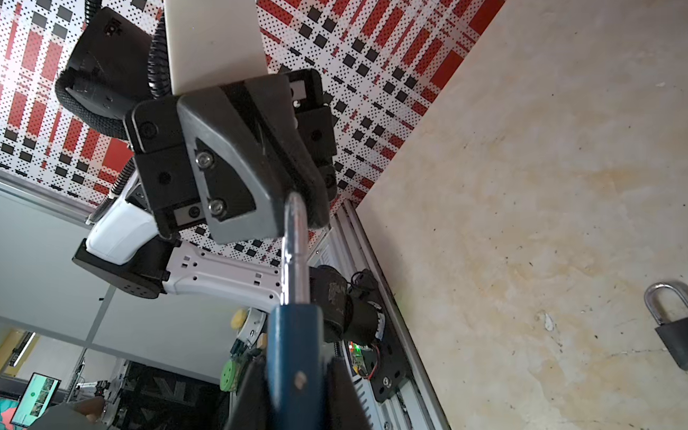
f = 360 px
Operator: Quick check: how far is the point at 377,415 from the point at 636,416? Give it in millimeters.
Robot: 298 mm
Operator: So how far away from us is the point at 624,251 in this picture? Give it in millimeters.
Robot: 374 mm
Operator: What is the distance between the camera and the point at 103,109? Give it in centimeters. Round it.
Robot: 20 cm
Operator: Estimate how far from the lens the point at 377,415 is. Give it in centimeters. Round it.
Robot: 54 cm
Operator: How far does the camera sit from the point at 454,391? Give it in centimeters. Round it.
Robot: 46 cm
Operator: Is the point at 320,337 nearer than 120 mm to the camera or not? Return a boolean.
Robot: true
